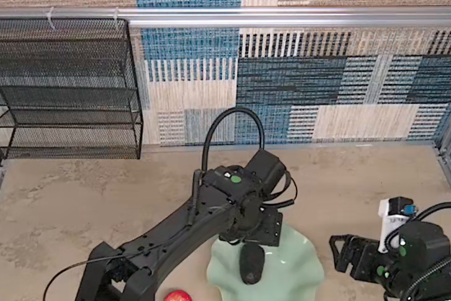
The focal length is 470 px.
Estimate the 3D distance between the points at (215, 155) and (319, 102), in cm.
29.2
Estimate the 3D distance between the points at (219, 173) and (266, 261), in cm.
35.5
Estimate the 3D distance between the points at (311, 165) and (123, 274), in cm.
72.9
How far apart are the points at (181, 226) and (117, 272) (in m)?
0.102
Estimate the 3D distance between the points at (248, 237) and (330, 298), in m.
0.276
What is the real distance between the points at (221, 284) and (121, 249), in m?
0.413
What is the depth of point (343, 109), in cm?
119.4
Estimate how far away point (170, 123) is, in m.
1.214
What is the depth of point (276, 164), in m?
0.774
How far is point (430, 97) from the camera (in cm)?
116.4
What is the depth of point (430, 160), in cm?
121.0
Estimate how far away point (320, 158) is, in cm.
121.4
